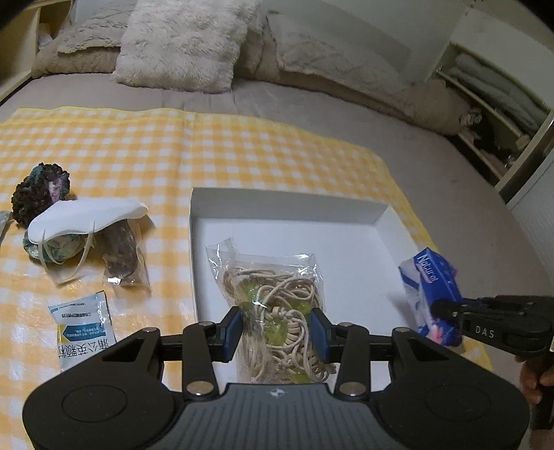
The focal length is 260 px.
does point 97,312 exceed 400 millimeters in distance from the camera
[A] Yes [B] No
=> B
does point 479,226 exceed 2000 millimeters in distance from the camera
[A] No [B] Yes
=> A
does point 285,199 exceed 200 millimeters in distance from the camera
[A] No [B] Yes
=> B
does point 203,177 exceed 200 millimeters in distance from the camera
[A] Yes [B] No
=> A
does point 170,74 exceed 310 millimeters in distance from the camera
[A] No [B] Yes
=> B
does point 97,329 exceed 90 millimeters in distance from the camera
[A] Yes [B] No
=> A
